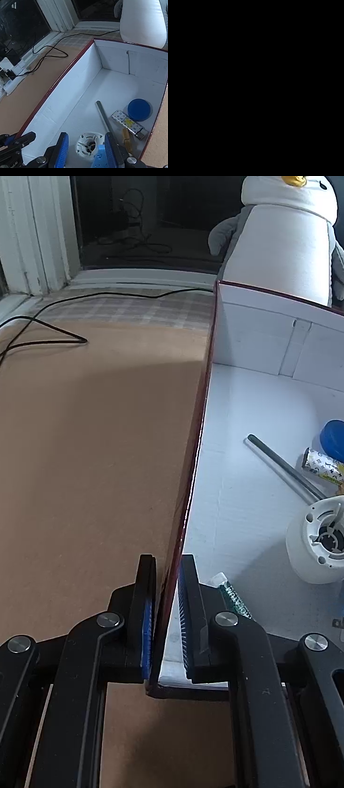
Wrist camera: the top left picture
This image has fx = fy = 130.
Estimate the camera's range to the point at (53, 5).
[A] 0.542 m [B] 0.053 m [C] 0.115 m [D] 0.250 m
A

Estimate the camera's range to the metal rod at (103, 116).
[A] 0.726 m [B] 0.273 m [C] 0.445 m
B

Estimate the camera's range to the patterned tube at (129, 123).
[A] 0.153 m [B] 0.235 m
B

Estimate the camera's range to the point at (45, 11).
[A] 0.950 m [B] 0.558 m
B

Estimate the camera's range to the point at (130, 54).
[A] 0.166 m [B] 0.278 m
B

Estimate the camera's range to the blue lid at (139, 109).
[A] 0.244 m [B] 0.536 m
A

